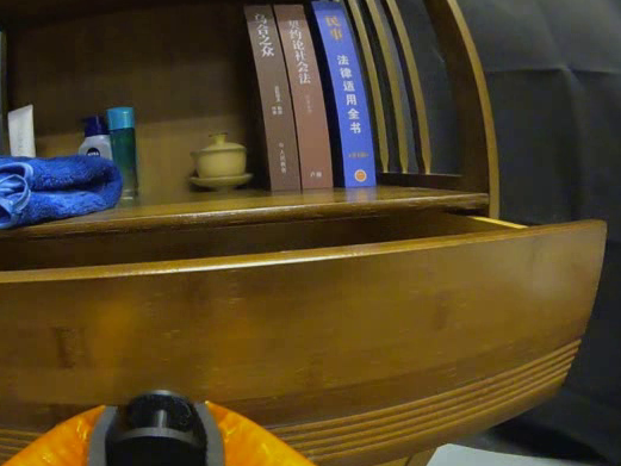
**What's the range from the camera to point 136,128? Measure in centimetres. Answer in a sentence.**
Measured from the camera, point 136,128 is 53.0 cm away.

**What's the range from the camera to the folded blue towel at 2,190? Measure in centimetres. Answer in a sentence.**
Measured from the camera, the folded blue towel at 2,190 is 21.6 cm away.

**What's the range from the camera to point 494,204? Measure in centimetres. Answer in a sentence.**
Measured from the camera, point 494,204 is 30.3 cm away.

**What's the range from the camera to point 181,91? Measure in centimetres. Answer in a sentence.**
Measured from the camera, point 181,91 is 54.0 cm away.

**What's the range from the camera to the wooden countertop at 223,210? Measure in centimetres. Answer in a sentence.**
Measured from the camera, the wooden countertop at 223,210 is 26.7 cm away.

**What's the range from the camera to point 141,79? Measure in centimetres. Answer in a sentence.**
Measured from the camera, point 141,79 is 52.0 cm away.

